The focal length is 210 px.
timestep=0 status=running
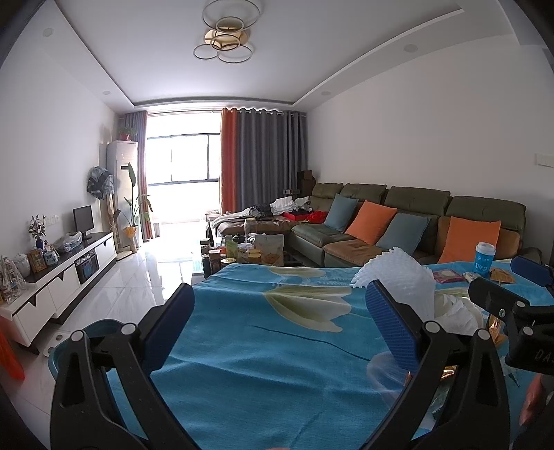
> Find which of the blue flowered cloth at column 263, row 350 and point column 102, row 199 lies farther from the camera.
Point column 102, row 199 is farther.
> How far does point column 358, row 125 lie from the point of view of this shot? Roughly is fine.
About 2.4 m.
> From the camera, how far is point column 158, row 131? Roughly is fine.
Close to 3.1 m.
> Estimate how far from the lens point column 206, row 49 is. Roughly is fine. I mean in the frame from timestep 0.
1.6 m or so.
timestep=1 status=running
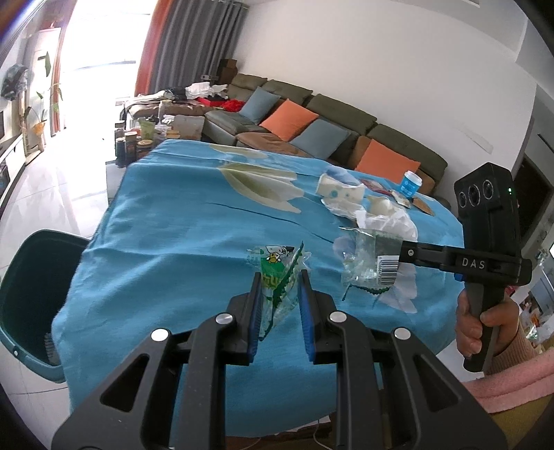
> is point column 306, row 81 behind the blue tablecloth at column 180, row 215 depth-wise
yes
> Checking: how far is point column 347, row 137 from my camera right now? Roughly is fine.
1.5 m from the camera.
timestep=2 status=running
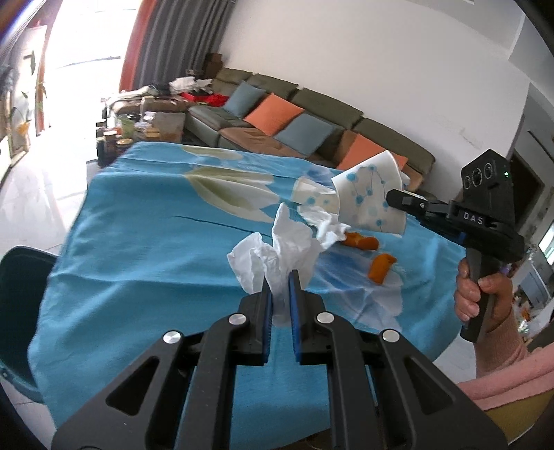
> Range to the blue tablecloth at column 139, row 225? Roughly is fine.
About 0.2 m from the camera.
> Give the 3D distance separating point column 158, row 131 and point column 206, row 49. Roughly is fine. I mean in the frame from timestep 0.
2.1 m
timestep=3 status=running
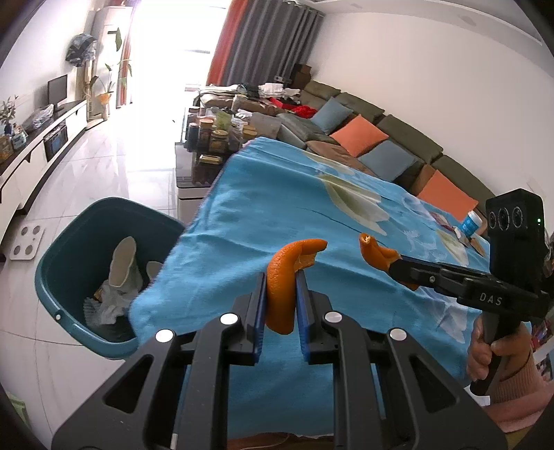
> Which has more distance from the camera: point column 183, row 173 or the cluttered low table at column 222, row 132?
The cluttered low table at column 222, row 132 is deeper.
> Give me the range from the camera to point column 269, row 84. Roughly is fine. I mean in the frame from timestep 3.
I'd estimate 2.5 m.
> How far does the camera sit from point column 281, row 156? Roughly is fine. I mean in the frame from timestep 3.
0.4 m or so.
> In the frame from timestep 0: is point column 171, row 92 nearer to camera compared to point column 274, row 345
no
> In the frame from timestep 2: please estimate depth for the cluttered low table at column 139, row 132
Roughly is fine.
Roughly 0.8 m.
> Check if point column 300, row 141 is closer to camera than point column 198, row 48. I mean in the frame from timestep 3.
yes
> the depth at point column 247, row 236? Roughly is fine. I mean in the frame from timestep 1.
It's roughly 0.2 m from the lens.
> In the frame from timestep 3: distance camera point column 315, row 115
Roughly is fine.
About 2.1 m from the camera.
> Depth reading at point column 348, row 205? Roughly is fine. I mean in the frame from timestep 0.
Roughly 2.2 m from the viewpoint.
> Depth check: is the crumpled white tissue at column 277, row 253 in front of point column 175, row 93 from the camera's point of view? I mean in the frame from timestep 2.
yes
